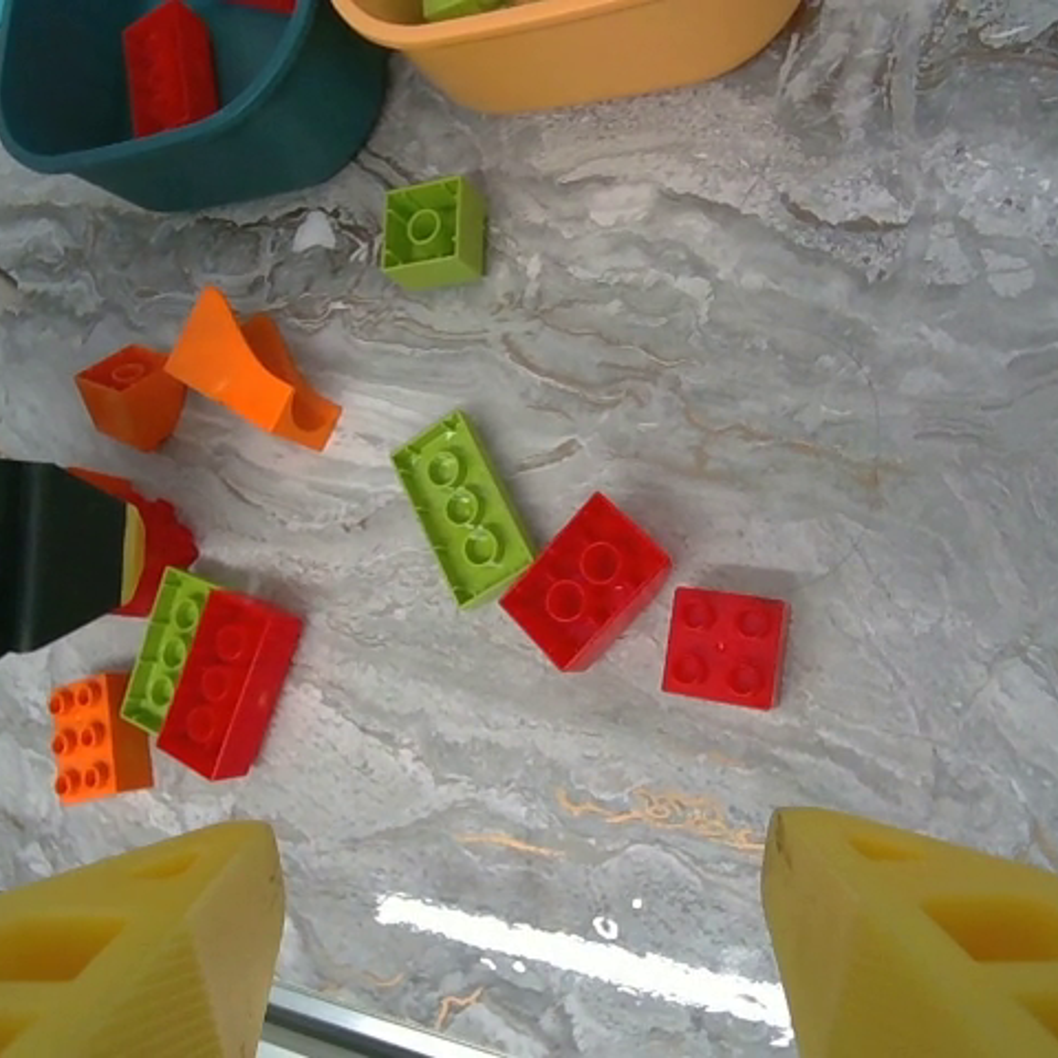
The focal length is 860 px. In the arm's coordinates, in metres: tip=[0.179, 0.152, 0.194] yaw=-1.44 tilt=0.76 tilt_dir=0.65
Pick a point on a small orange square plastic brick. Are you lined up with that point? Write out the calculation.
Small orange square plastic brick: pixel (135, 402)
Going straight down, the gripper lands at: (780, 757)
Gap right in the image ≈ -0.240 m
Gap up in the image ≈ 0.140 m
Image right, in the arm's axes = (cos(yaw), sin(yaw)) = (cos(-1.44), sin(-1.44)) = (0.130, -0.991)
Image up, in the arm's axes = (-sin(yaw), cos(yaw)) = (0.991, 0.130)
Move = gap right * image right + gap up * image up = -0.240 * (0.130, -0.991) + 0.140 * (0.991, 0.130) = (0.108, 0.256) m
Goal = tip + move = (0.179, 0.152) + (0.108, 0.256) = (0.287, 0.408) m
Length of the move = sqrt(0.108^2 + 0.256^2) = 0.278 m
Lined up (within 0.02 m)? 0.278 >= 0.02, so no
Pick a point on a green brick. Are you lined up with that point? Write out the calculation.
Green brick: pixel (448, 474)
Going straight down, the gripper lands at: (780, 757)
Gap right in the image ≈ -0.105 m
Gap up in the image ≈ 0.097 m
Image right, in the arm's axes = (cos(yaw), sin(yaw)) = (cos(-1.44), sin(-1.44)) = (0.130, -0.991)
Image up, in the arm's axes = (-sin(yaw), cos(yaw)) = (0.991, 0.130)
Move = gap right * image right + gap up * image up = -0.105 * (0.130, -0.991) + 0.097 * (0.991, 0.130) = (0.082, 0.117) m
Goal = tip + move = (0.179, 0.152) + (0.082, 0.117) = (0.261, 0.269) m
Length of the move = sqrt(0.082^2 + 0.117^2) = 0.143 m
Lined up (within 0.02 m)? 0.143 >= 0.02, so no
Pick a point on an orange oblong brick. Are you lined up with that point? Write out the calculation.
Orange oblong brick: pixel (232, 362)
Going straight down, the gripper lands at: (780, 757)
Gap right in the image ≈ -0.182 m
Gap up in the image ≈ 0.144 m
Image right, in the arm's axes = (cos(yaw), sin(yaw)) = (cos(-1.44), sin(-1.44)) = (0.130, -0.991)
Image up, in the arm's axes = (-sin(yaw), cos(yaw)) = (0.991, 0.130)
Move = gap right * image right + gap up * image up = -0.182 * (0.130, -0.991) + 0.144 * (0.991, 0.130) = (0.119, 0.199) m
Goal = tip + move = (0.179, 0.152) + (0.119, 0.199) = (0.298, 0.351) m
Length of the move = sqrt(0.119^2 + 0.199^2) = 0.232 m
Lined up (within 0.02 m)? 0.232 >= 0.02, so no
